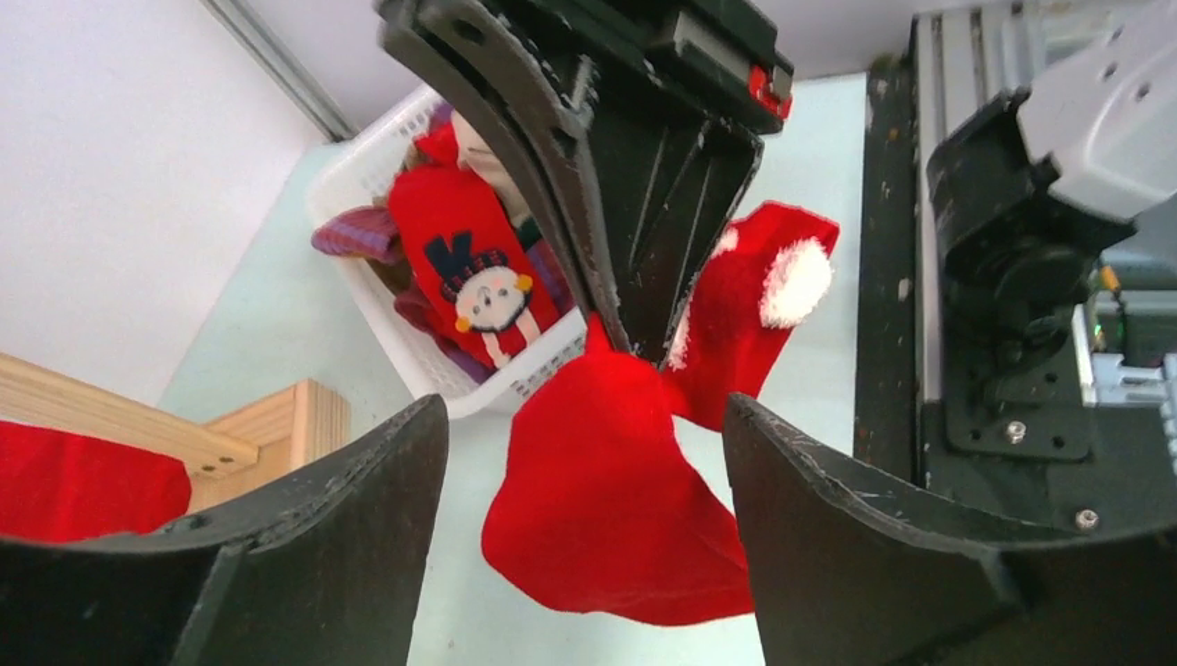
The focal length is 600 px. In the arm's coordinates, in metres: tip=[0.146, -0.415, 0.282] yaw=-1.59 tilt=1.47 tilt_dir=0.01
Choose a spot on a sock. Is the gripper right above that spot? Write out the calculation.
Sock: pixel (766, 276)
Going straight down, the gripper lands at: (603, 426)
Error right in the picture ≈ 0.049 m
Error up in the picture ≈ 0.042 m
Picture right, in the arm's axes = (cos(yaw), sin(yaw)) = (cos(-1.59), sin(-1.59)) = (-0.019, -1.000)
Picture up, in the arm's axes = (-sin(yaw), cos(yaw)) = (1.000, -0.019)
Move = error right × picture right + error up × picture up = 0.049 × (-0.019, -1.000) + 0.042 × (1.000, -0.019) = (0.041, -0.050) m
Goal = tip + move = (0.146, -0.415) + (0.041, -0.050) = (0.187, -0.465) m
Distance to move = √(0.041² + (-0.050)²) = 0.065 m
Lined up (within 0.02 m)? 0.065 ≥ 0.02, so no
